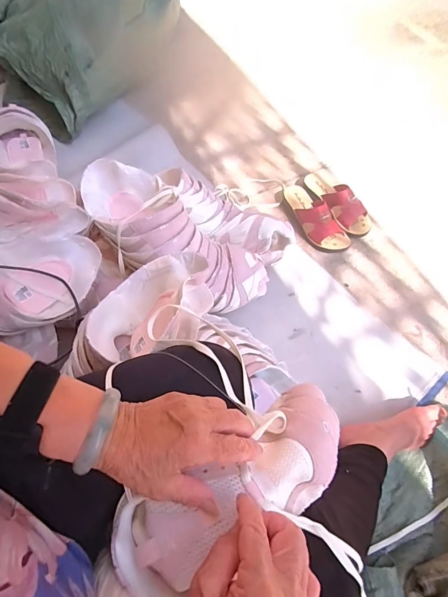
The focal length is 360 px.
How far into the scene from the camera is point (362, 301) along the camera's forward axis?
837mm

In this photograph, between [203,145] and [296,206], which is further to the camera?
[203,145]

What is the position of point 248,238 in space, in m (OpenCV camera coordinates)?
(0.054, -0.130, 0.773)

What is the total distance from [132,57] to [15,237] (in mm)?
680

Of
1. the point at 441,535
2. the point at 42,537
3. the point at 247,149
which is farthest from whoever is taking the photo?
the point at 247,149

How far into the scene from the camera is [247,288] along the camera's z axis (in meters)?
0.72

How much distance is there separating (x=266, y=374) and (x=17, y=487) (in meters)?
0.42

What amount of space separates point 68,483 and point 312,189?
0.88 m

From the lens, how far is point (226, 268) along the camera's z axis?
0.72 m

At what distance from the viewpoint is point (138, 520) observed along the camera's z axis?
332 mm

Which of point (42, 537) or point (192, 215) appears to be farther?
point (192, 215)

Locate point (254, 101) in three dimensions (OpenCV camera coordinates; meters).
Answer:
(0.099, -0.632, 1.148)

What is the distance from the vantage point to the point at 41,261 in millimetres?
657

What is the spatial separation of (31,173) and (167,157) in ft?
1.39

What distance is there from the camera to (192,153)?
1.05 meters

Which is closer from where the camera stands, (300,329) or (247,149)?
(300,329)

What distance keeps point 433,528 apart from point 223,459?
553 mm

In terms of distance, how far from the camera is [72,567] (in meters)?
0.30

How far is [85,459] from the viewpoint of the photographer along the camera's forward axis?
26.3 centimetres

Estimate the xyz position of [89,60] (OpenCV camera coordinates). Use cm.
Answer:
(-35.1, -62.3, 93.6)

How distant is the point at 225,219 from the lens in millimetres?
790

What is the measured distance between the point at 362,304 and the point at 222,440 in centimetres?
64.3

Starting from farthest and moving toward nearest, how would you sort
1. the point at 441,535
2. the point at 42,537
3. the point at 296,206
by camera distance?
the point at 296,206, the point at 441,535, the point at 42,537
